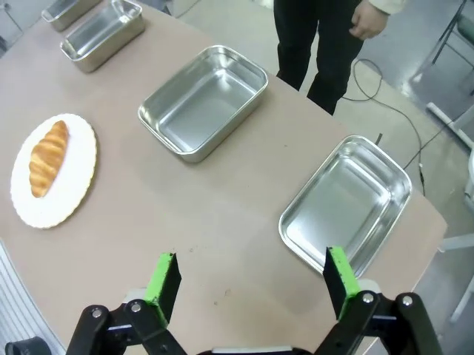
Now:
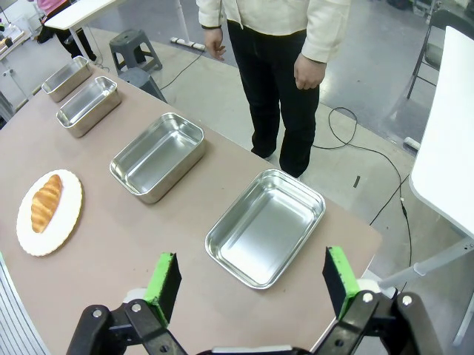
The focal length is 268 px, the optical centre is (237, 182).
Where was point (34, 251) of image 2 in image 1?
[35, 222]
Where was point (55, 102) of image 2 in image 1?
[58, 31]
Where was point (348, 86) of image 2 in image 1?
[374, 38]
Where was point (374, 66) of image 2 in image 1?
[401, 23]
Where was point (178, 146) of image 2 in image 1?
[224, 89]
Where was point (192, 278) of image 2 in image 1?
[250, 263]
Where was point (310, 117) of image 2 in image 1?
[348, 67]
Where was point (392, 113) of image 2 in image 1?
[416, 75]
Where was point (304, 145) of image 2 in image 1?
[335, 95]
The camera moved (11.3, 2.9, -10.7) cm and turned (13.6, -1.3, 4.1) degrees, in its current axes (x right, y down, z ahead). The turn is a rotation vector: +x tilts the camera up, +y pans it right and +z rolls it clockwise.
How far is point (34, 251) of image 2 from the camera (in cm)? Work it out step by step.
Same point in image 1: (35, 222)
Lens distortion: too large to triangulate
Depth by eye ~ 46.5 cm
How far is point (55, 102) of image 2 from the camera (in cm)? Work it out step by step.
Same point in image 1: (58, 31)
Lens distortion: too large to triangulate
Depth by eye ~ 75.0 cm
